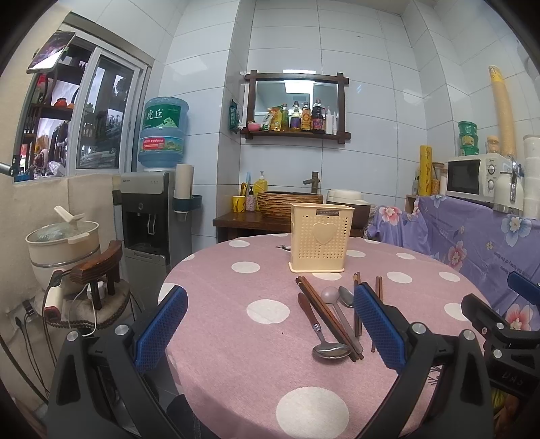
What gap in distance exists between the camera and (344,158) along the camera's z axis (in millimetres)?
1341

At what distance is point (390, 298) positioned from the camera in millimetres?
335

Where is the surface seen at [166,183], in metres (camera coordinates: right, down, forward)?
(-0.479, -0.197, 0.852)

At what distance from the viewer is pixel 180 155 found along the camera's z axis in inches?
38.50

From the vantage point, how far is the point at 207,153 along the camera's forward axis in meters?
1.065

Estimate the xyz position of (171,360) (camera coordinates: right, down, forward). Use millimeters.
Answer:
(-115, 155, 185)

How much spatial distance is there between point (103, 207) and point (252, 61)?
58.30 inches

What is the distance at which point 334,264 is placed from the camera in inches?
18.34

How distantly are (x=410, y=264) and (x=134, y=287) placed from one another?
1318 mm

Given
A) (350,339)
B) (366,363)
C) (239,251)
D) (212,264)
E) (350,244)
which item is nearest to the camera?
(366,363)

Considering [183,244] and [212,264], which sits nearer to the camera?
[212,264]

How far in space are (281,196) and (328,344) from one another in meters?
0.865

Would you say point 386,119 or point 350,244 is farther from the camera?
point 386,119

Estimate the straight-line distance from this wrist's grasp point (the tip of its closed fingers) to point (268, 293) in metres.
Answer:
0.251

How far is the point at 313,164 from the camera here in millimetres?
1379

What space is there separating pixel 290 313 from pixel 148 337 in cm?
26.9

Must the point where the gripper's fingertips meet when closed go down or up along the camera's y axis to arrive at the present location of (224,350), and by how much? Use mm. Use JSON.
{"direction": "down", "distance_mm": 116}

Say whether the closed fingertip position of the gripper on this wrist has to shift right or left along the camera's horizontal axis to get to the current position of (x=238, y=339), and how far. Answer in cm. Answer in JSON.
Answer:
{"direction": "left", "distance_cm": 4.2}

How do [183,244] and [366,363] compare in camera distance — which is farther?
[183,244]

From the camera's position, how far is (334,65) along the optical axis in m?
1.182

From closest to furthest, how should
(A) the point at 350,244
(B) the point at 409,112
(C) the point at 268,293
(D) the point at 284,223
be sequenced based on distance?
(C) the point at 268,293 < (A) the point at 350,244 < (D) the point at 284,223 < (B) the point at 409,112

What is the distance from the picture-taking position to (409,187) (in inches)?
51.25

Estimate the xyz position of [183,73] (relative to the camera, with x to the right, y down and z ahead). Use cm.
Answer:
(-56.4, -98.8, 97.5)

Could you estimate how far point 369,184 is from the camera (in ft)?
4.431

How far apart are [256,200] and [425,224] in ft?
3.568

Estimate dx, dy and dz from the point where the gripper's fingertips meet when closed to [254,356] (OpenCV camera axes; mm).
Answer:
(-19, 119, 80)

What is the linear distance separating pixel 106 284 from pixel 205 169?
0.812m
